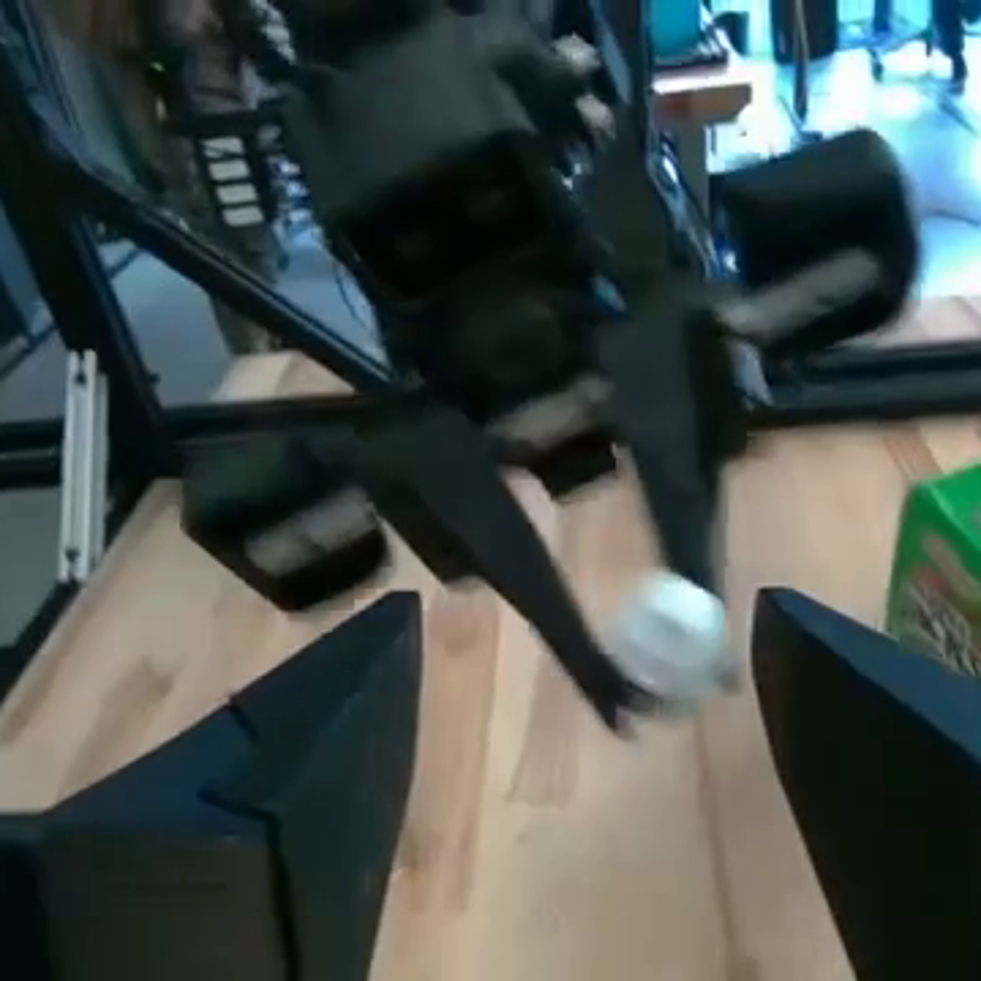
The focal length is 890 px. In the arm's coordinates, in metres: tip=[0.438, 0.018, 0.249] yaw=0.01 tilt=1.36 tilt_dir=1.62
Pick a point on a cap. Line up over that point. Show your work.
Cap: pixel (679, 633)
Where the gripper would land: below the image
Offset right in the image ≈ 0.010 m
Offset up in the image ≈ 0.034 m
Image right, in the arm's axes = (cos(yaw), sin(yaw)) = (cos(0.01), sin(0.01)) = (1.000, 0.010)
Image up, in the arm's axes = (-sin(yaw), cos(yaw)) = (-0.010, 1.000)
Move = offset right × image right + offset up × image up = 0.010 × (1.000, 0.010) + 0.034 × (-0.010, 1.000) = (0.010, 0.034) m
Goal = tip + move = (0.438, 0.018) + (0.010, 0.034) = (0.448, 0.052) m
Length of the move = √(0.010² + 0.034²) = 0.035 m
Lined up before moving (within 0.02 m)? 0.035 ≥ 0.02, so no
